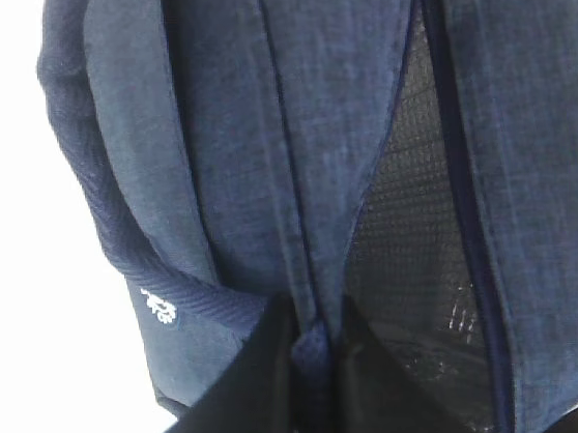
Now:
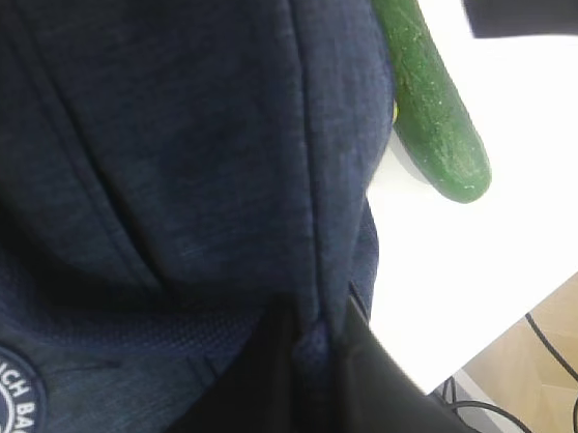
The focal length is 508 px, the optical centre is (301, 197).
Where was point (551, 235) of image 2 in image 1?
out of view
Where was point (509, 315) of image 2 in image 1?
out of view
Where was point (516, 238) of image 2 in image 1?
out of view
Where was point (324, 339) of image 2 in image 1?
on the gripper
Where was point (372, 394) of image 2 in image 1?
on the gripper
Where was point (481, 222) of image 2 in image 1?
out of view
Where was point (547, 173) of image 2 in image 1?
out of view
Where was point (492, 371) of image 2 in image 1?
out of view
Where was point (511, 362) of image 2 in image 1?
out of view
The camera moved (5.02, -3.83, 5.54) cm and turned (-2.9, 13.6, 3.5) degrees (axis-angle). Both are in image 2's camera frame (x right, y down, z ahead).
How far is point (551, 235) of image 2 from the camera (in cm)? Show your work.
Match in image 1: out of view, so can't triangulate
Estimated depth: about 37.7 cm
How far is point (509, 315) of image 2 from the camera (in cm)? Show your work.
Match in image 1: out of view, so can't triangulate
Estimated depth: about 36.8 cm
